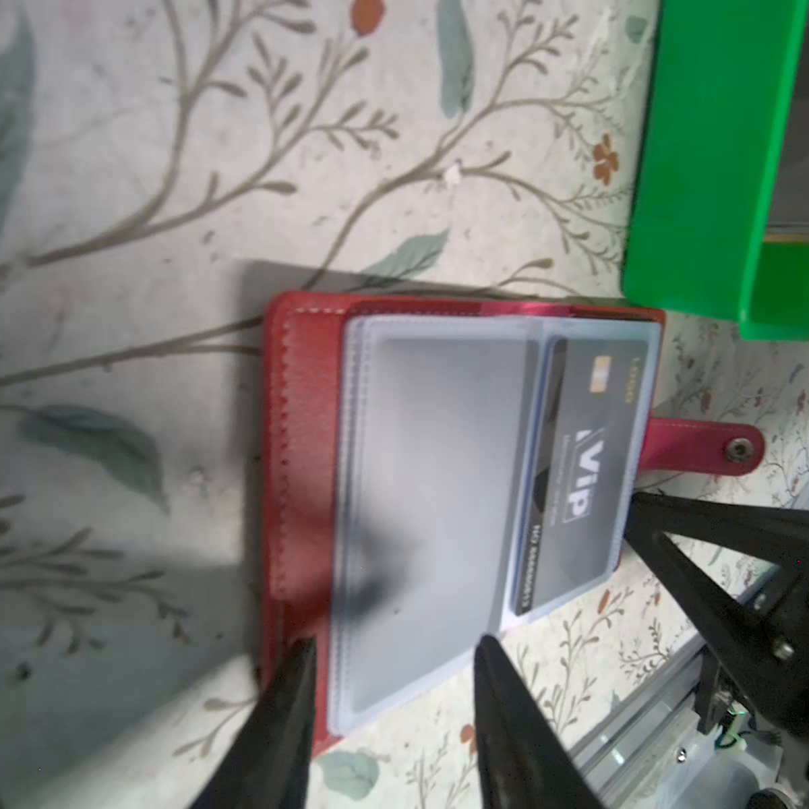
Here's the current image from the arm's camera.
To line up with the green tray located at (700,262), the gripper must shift right.
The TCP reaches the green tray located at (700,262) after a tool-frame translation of 92 mm right, 63 mm up and 75 mm forward.
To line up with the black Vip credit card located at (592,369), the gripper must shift right.
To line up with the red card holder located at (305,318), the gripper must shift left.
